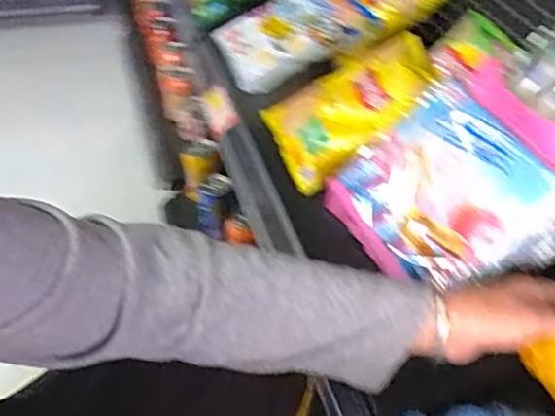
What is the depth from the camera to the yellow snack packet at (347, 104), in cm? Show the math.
Opposite edges: (280, 157), (433, 69)
True size across the view ≈ 22.4 cm
Apparent size = √((433 - 280)² + (157 - 69)²) = 177 px
Focal length ≈ 570 px
Distance = focal length × true size / apparent size = 570 × 22.4 / 177 = 72.1 cm
